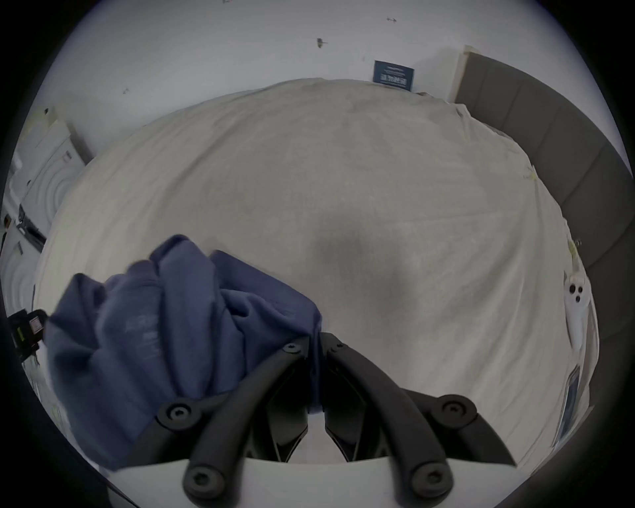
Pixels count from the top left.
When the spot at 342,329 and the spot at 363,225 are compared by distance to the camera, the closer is the spot at 342,329.
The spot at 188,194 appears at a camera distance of 19 cm.
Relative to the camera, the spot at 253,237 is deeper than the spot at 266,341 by 5 cm.
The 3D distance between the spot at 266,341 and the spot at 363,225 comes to 12 cm.
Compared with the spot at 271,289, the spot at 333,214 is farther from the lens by 4 cm.
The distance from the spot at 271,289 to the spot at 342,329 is 6 cm.
